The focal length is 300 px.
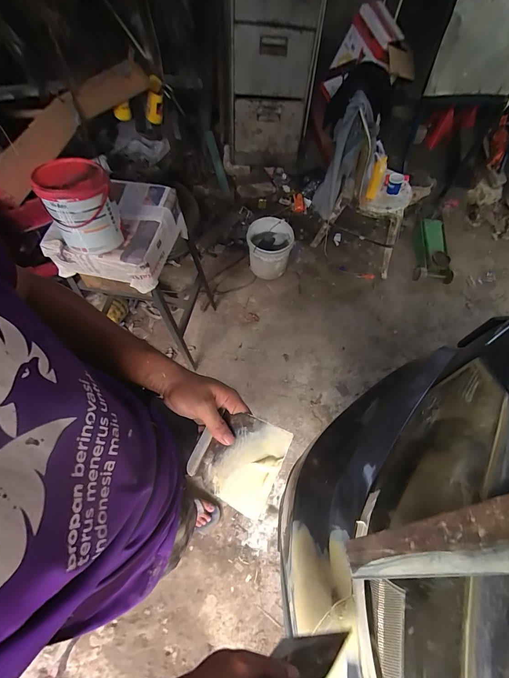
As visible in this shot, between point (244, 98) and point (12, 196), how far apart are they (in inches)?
60.00

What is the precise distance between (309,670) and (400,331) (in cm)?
179.1

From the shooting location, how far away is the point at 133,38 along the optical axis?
173.5cm

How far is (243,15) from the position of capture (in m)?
1.47

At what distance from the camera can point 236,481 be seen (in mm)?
380

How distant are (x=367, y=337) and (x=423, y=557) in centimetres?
158.6

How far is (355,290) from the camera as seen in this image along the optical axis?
1928 millimetres

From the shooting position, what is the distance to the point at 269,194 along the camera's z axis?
233.0 cm

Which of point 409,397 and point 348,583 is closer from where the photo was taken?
point 348,583

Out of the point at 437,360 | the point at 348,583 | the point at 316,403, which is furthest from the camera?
the point at 316,403

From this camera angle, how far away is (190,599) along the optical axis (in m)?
1.08

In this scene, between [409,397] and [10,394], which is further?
[409,397]

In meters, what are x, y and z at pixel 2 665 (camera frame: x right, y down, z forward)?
(-0.217, 0.284, 0.248)

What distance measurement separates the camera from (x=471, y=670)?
0.25 meters

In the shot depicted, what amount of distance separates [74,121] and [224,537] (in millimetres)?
2232

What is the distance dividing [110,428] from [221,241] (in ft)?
6.98

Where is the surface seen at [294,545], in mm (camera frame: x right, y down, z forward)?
(75, 379, 508)

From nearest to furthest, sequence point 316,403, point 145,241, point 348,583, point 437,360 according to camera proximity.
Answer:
point 348,583 < point 437,360 < point 145,241 < point 316,403

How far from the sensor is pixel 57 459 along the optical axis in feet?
0.83

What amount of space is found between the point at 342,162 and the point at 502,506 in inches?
63.42

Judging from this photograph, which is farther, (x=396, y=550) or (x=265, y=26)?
(x=265, y=26)

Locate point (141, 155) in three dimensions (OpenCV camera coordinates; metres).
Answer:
(-0.827, -1.355, 2.392)

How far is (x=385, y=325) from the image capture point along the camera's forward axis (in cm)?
183.5
